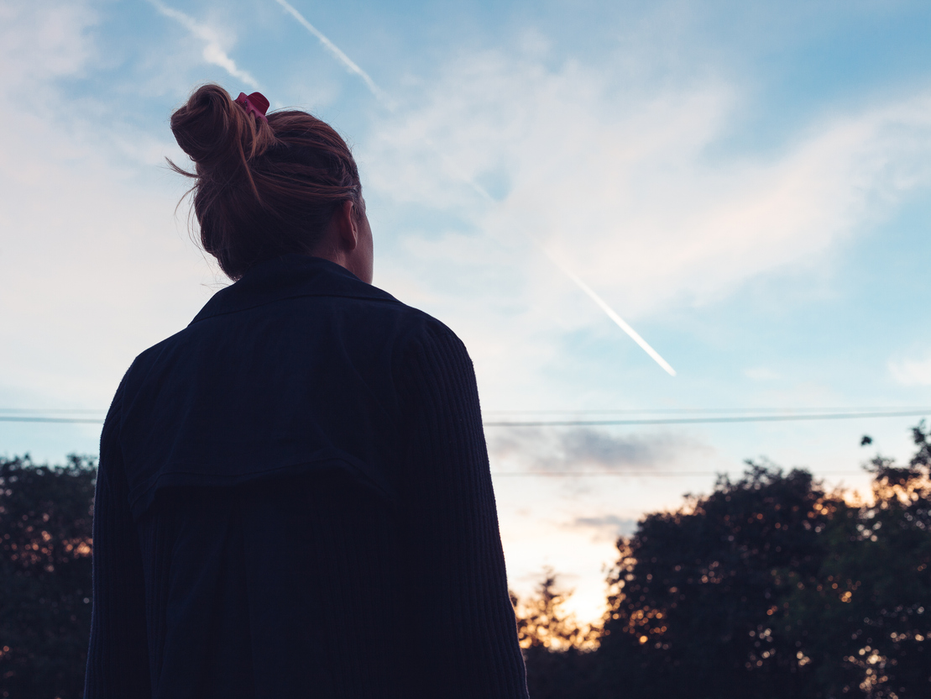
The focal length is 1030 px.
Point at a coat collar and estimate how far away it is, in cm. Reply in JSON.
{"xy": [287, 284], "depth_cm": 107.0}
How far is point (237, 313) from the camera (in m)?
1.083
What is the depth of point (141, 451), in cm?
108.0
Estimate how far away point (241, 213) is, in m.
1.096
